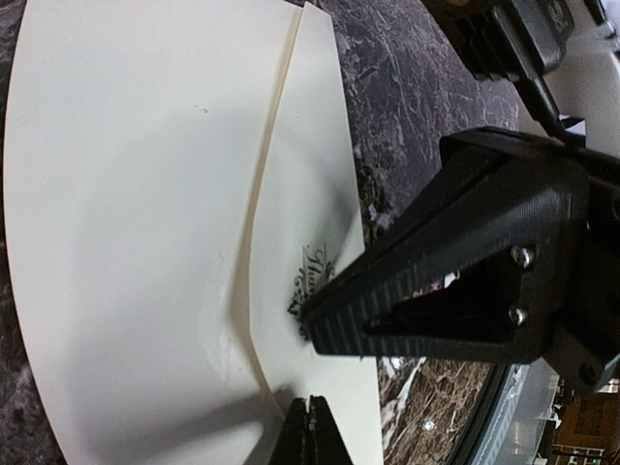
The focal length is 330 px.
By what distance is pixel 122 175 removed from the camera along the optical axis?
2.70 inches

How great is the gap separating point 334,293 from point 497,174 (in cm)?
5.7

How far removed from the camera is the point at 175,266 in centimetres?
7.6

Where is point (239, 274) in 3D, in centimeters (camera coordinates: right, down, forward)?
(-1.6, 1.1, 8.7)

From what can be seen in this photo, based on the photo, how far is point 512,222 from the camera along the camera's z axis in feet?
0.23

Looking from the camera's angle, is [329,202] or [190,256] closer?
[190,256]

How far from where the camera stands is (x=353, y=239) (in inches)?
4.65

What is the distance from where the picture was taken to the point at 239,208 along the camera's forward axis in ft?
0.29

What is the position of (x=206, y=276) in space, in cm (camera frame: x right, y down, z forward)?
(-2.4, 1.1, 8.1)

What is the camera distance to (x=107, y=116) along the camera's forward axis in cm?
6.6

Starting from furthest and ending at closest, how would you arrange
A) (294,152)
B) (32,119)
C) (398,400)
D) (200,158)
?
(398,400) > (294,152) > (200,158) > (32,119)

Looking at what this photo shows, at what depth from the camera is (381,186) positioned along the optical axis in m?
0.13

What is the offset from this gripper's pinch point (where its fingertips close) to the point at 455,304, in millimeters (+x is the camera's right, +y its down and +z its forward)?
(51, -29, 13)

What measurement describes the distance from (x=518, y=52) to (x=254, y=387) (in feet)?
0.36

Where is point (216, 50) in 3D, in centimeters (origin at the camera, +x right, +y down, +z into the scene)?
(-2.6, -5.5, 8.7)

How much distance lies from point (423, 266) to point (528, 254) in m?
0.03

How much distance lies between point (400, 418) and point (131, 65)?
170 mm

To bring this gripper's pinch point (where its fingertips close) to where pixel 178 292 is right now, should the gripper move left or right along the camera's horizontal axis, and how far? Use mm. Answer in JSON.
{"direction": "left", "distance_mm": 32}

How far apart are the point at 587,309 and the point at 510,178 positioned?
0.05m

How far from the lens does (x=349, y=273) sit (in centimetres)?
9.1

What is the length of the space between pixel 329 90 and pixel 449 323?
0.306ft

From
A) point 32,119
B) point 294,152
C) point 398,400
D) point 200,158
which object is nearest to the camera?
point 32,119

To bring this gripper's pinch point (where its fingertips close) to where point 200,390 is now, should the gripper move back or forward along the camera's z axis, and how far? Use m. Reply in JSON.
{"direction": "back", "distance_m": 0.017}

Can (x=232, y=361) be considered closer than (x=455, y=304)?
Yes

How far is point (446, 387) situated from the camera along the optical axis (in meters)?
0.17

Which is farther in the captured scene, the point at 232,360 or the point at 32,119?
the point at 232,360

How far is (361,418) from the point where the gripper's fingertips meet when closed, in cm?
3.6
